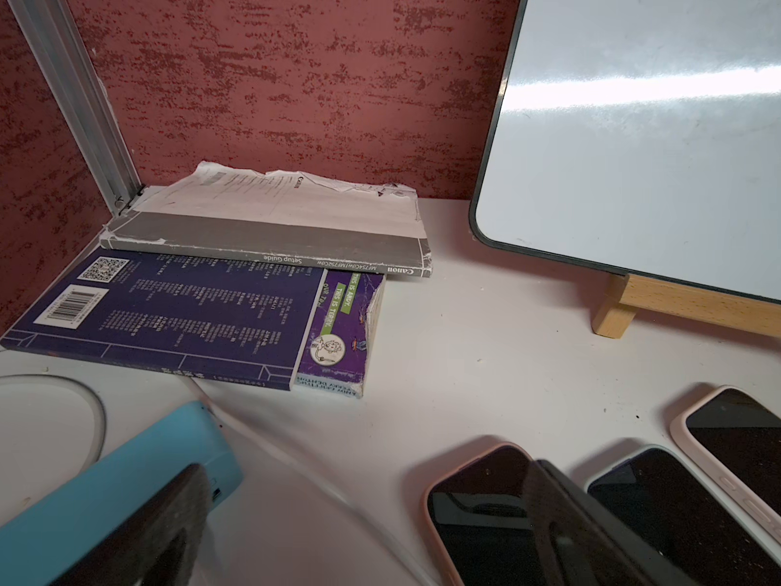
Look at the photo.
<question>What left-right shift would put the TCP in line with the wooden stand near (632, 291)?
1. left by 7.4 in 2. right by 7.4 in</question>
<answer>2</answer>
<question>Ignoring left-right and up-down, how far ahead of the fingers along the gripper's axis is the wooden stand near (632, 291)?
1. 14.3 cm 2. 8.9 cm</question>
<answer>1</answer>
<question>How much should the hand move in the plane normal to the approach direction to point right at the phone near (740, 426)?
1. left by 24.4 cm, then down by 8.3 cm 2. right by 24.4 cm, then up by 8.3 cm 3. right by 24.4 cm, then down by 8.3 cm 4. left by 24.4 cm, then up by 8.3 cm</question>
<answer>3</answer>
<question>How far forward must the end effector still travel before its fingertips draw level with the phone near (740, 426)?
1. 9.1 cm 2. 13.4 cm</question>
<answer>1</answer>
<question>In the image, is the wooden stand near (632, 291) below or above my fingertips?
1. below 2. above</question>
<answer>2</answer>
